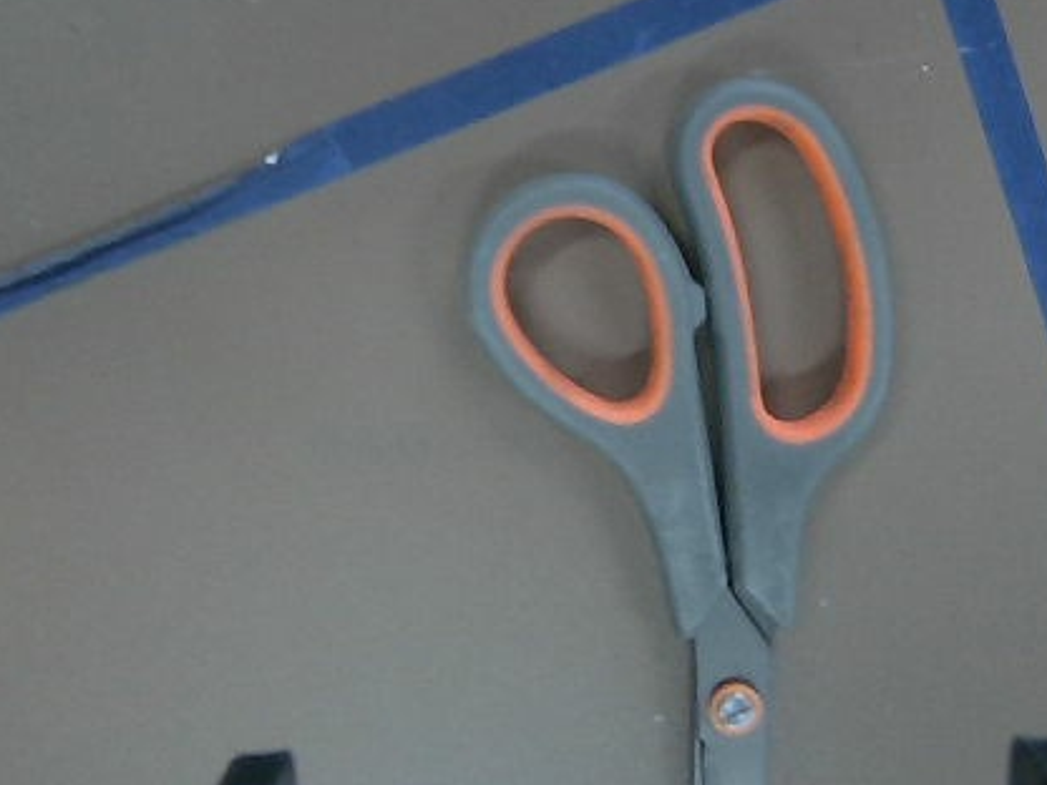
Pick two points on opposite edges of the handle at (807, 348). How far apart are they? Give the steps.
True span ≈ 3.5 cm
Opposite edges: (717, 361), (892, 337)
Span in the image = √((892 − 717)² + (361 − 337)²) = 177 px
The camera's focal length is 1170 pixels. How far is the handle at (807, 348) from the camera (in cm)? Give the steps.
Distance = focal length × true span / span in the image = 1170 × 3.5 / 177 = 23.1 cm
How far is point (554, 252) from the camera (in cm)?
22.2
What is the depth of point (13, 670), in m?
0.225
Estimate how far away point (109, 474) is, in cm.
22.1
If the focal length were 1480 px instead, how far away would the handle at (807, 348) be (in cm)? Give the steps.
Distance = focal length × true span / span in the image = 1480 × 3.5 / 177 = 29.3 cm
